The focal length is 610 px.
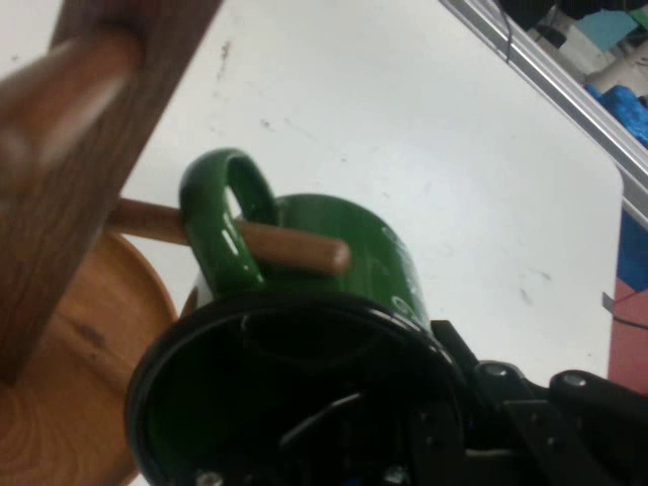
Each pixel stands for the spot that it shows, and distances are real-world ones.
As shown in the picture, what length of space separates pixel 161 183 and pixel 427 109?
0.260 meters

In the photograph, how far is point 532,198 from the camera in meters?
0.539

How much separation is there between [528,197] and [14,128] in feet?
1.704

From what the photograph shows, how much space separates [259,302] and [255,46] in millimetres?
343

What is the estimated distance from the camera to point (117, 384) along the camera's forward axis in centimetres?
27.1

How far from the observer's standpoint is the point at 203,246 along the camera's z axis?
0.142 meters

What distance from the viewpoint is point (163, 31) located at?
107mm

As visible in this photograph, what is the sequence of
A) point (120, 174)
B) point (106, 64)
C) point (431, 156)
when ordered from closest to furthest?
point (106, 64) < point (120, 174) < point (431, 156)

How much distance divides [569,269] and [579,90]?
0.397m

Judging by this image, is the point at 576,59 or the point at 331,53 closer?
the point at 331,53

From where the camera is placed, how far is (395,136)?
1.562 ft

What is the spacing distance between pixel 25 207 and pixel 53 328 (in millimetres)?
136

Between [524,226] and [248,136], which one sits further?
[524,226]

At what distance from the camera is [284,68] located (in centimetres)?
44.3

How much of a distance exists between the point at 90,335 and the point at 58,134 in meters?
0.228

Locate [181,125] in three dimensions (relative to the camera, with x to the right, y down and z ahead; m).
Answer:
(-0.086, -0.071, 0.370)

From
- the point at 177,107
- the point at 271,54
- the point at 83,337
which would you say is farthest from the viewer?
the point at 271,54

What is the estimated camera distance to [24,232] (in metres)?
0.157

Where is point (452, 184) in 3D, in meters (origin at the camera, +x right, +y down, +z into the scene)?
(0.101, -0.046, 0.487)

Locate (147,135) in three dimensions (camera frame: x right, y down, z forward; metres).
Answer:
(-0.036, -0.022, 0.125)

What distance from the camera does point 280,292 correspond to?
13.6cm

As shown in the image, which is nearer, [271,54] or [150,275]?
[150,275]

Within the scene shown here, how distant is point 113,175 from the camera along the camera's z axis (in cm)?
13.4
